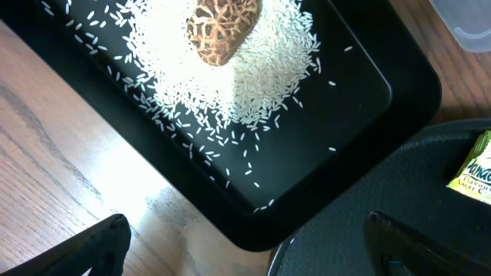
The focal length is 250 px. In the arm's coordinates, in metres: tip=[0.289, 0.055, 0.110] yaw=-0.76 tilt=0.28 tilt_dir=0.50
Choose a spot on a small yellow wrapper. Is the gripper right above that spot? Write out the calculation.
Small yellow wrapper: pixel (471, 182)
Spot straight below the gripper: (233, 151)
Error right in the image ≈ 0.208 m
Error up in the image ≈ -0.027 m
Image right, in the arm's axes = (cos(yaw), sin(yaw)) = (cos(-0.76), sin(-0.76)) = (0.725, -0.689)
Image up, in the arm's axes = (-sin(yaw), cos(yaw)) = (0.689, 0.725)
Move = error right × image right + error up × image up = 0.208 × (0.725, -0.689) + (-0.027) × (0.689, 0.725) = (0.132, -0.163) m
New position = tip + move = (0.289, 0.055) + (0.132, -0.163) = (0.421, -0.108) m
Distance to move = √(0.132² + (-0.163)²) = 0.210 m
Lined up (within 0.02 m)? 0.210 ≥ 0.02, so no
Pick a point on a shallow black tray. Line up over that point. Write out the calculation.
Shallow black tray: pixel (382, 102)
Spot straight below the gripper: (233, 151)
Error right in the image ≈ 0.126 m
Error up in the image ≈ 0.042 m
Image right, in the arm's axes = (cos(yaw), sin(yaw)) = (cos(-0.76), sin(-0.76)) = (0.725, -0.689)
Image up, in the arm's axes = (-sin(yaw), cos(yaw)) = (0.689, 0.725)
Move = error right × image right + error up × image up = 0.126 × (0.725, -0.689) + 0.042 × (0.689, 0.725) = (0.120, -0.056) m
New position = tip + move = (0.289, 0.055) + (0.120, -0.056) = (0.409, -0.001) m
Distance to move = √(0.120² + (-0.056)²) = 0.132 m
Lined up before moving (within 0.02 m)? 0.132 ≥ 0.02, so no
